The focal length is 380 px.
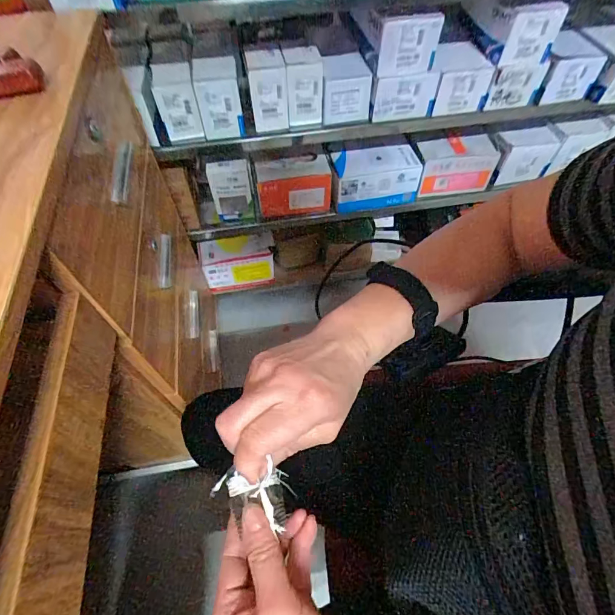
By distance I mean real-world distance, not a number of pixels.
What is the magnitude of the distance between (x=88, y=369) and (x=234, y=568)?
0.214 m

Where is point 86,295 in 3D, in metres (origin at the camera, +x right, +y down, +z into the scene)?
(-0.205, -0.011, 0.349)

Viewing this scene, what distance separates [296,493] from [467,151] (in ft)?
2.772

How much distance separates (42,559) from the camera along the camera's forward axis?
244 millimetres

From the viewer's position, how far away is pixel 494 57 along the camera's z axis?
67.7 centimetres

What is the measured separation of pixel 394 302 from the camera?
11.38 inches

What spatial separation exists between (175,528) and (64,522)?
2.249 feet

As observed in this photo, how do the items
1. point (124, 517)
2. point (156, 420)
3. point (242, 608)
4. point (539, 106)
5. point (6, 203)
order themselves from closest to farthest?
point (242, 608)
point (6, 203)
point (156, 420)
point (539, 106)
point (124, 517)

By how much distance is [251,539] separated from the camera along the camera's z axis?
8.38 inches

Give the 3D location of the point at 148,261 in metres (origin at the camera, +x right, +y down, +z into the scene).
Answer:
(-0.237, -0.068, 0.560)

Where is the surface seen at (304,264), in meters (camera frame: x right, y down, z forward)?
(-0.010, -0.125, 1.084)

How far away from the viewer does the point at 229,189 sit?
810mm

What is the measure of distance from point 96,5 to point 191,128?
20.9cm

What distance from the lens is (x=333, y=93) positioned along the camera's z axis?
676 millimetres

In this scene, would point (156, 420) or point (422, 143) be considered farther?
point (422, 143)

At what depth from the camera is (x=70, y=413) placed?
29.6 cm

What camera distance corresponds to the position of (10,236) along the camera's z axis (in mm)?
267

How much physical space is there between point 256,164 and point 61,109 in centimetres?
51.9

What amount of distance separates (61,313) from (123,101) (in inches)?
16.30

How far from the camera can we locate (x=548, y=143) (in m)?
0.875

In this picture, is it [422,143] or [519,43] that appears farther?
[422,143]

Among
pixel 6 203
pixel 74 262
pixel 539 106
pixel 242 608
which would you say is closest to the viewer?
pixel 242 608

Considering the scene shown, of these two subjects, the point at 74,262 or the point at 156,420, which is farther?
the point at 156,420
